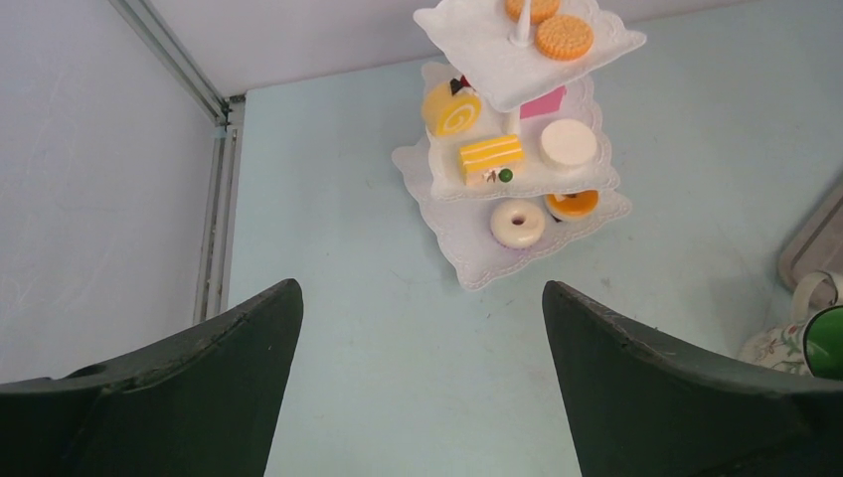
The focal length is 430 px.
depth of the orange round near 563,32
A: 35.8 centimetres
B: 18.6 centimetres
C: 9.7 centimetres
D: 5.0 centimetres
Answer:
A
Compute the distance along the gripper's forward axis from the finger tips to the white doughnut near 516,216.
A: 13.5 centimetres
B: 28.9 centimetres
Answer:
B
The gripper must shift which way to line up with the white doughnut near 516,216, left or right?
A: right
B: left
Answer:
A
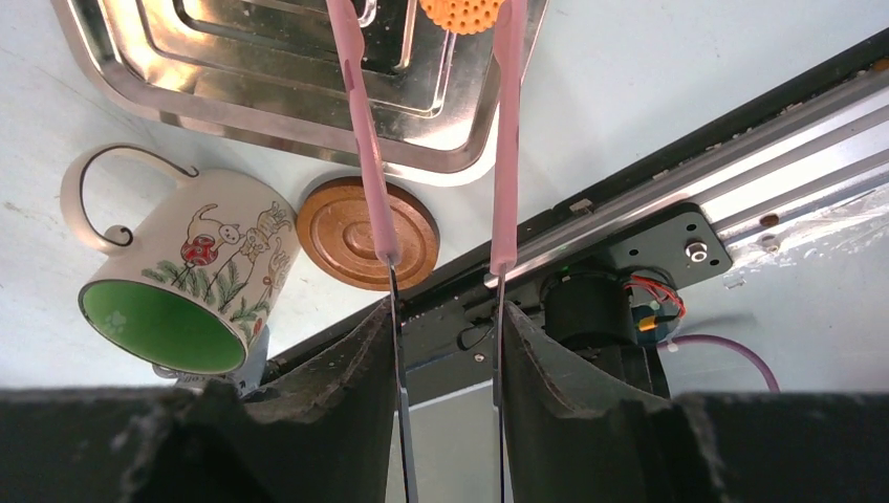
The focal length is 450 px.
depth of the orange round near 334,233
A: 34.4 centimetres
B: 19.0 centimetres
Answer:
A
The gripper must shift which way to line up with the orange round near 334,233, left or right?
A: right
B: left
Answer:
B
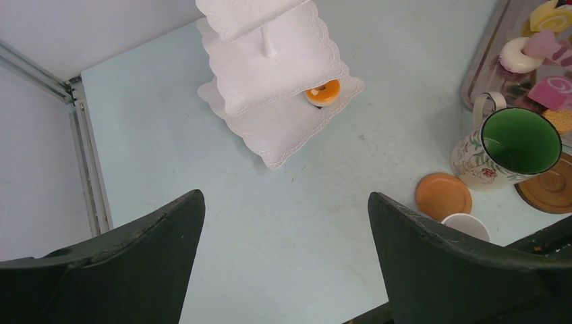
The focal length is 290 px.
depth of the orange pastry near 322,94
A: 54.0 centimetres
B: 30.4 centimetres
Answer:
A
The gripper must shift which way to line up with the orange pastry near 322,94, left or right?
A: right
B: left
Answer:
A
